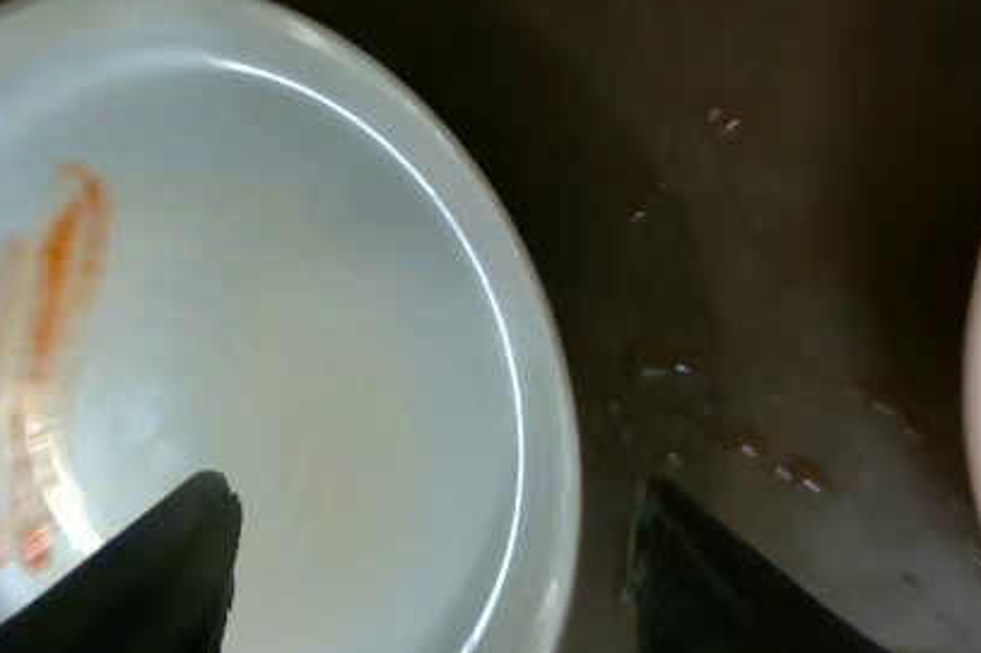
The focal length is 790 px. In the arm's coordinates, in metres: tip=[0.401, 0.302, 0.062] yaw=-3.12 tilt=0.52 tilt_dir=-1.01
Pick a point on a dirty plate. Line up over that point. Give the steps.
Dirty plate: pixel (162, 268)
Where the gripper would land: (518, 404)
Offset right in the image ≈ -0.084 m
Offset up in the image ≈ 0.026 m
Image right, in the arm's axes = (cos(yaw), sin(yaw)) = (cos(-3.12), sin(-3.12)) = (-1.000, -0.022)
Image up, in the arm's axes = (-sin(yaw), cos(yaw)) = (0.022, -1.000)
Move = offset right * image right + offset up * image up = -0.084 * (-1.000, -0.022) + 0.026 * (0.022, -1.000) = (0.085, -0.024) m
Goal = tip + move = (0.401, 0.302) + (0.085, -0.024) = (0.486, 0.278) m
Length of the move = sqrt(0.085^2 + (-0.024)^2) = 0.088 m
Already lined up (within 0.02 m)? 0.088 >= 0.02, so no
